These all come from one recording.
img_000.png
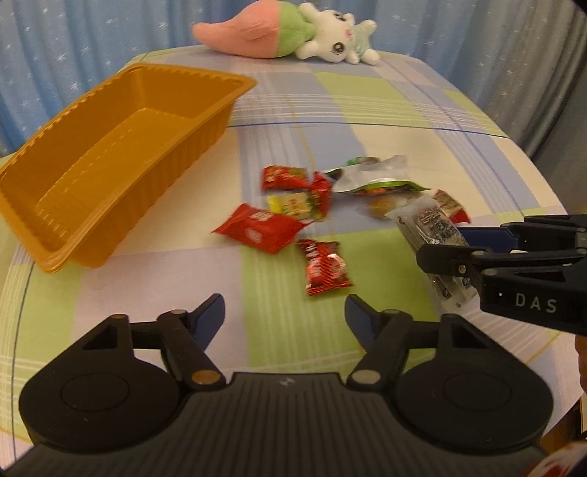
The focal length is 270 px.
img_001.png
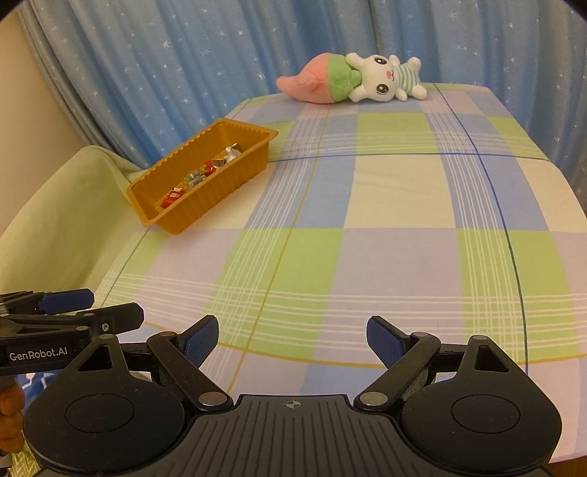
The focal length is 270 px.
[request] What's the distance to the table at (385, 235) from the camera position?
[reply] about 12.8 inches
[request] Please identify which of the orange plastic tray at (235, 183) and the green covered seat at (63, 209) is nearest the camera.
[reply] the orange plastic tray
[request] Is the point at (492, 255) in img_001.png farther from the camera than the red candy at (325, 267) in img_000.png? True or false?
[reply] true
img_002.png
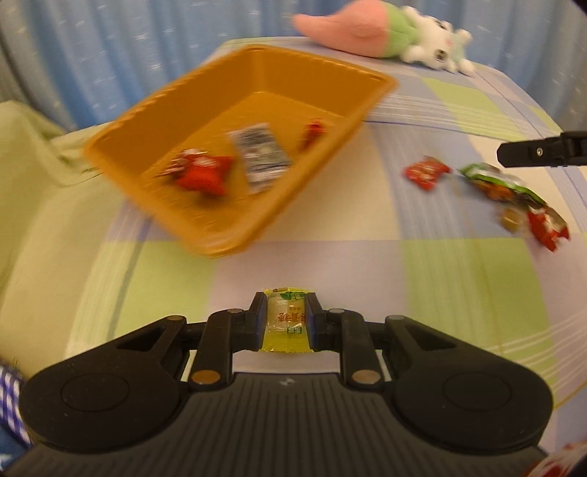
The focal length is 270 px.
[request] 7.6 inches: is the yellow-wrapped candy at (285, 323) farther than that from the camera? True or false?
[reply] false
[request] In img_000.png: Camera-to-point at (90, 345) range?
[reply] about 2.6 inches
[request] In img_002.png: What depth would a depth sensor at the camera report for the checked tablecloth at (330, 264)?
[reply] about 8.0 inches
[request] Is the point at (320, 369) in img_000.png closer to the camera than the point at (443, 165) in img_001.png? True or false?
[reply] true
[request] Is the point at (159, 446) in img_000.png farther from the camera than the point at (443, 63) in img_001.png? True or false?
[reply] false
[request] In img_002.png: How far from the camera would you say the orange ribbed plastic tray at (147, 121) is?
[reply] about 9.8 inches
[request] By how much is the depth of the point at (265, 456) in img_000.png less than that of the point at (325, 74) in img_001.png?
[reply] 19.5 inches
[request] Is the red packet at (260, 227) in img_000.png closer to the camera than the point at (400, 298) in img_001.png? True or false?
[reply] true
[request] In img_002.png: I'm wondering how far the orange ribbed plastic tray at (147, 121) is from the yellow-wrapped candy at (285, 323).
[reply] about 9.9 inches
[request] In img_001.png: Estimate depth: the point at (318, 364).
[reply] about 9.9 inches
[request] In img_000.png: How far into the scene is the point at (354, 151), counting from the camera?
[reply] about 12.1 inches
